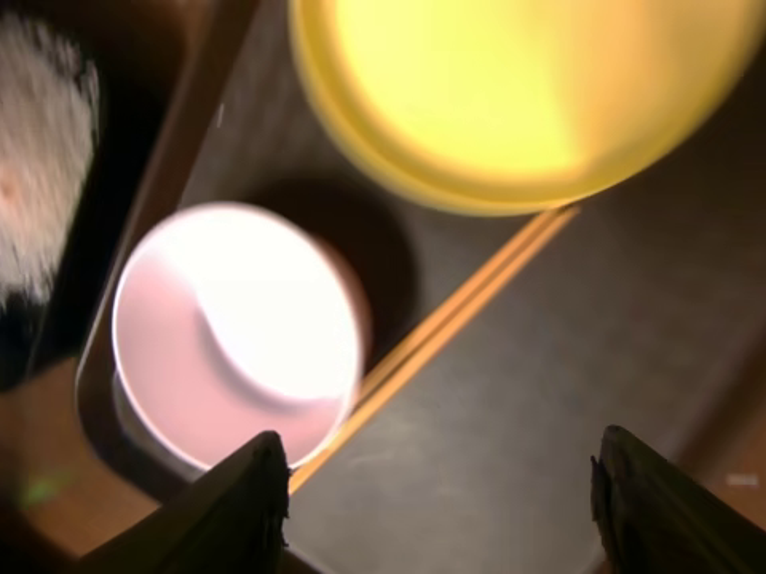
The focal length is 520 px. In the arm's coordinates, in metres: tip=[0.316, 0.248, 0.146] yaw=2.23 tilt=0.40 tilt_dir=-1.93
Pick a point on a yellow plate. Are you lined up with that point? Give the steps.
Yellow plate: pixel (517, 80)
Where the gripper would land: (505, 329)
Error right in the picture ≈ 0.004 m
Error up in the picture ≈ 0.112 m
Picture right, in the arm's axes = (cos(yaw), sin(yaw)) = (cos(2.23), sin(2.23)) = (-0.612, 0.790)
Picture up, in the arm's axes = (-sin(yaw), cos(yaw)) = (-0.790, -0.612)
Move = error right × picture right + error up × picture up = 0.004 × (-0.612, 0.790) + 0.112 × (-0.790, -0.612) = (-0.091, -0.065) m
Target = tip + move = (0.316, 0.248) + (-0.091, -0.065) = (0.225, 0.183) m
Distance to move = √((-0.091)² + (-0.065)²) = 0.112 m
Lined up (within 0.02 m)? 0.112 ≥ 0.02, so no
